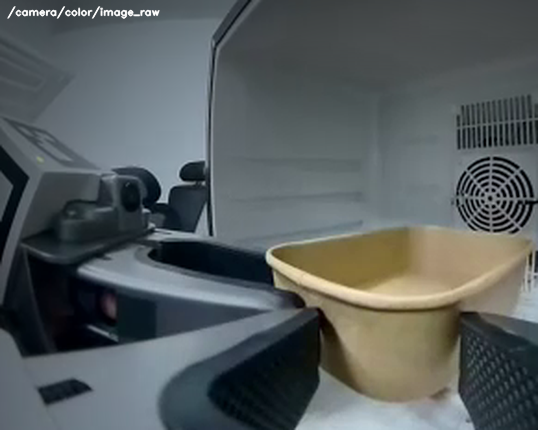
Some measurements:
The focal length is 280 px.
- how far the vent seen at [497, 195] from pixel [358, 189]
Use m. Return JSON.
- {"estimate_m": 0.183}
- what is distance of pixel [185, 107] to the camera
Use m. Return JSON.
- {"estimate_m": 2.486}
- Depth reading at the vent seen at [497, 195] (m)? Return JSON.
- {"estimate_m": 0.195}
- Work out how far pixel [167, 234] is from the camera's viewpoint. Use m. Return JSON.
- {"estimate_m": 0.202}
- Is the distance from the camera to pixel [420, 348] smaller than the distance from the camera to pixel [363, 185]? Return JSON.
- {"estimate": true}
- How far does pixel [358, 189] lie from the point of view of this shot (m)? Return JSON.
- {"estimate_m": 0.352}
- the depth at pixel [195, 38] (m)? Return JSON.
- {"estimate_m": 2.426}
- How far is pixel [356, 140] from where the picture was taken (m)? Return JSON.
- {"estimate_m": 0.339}
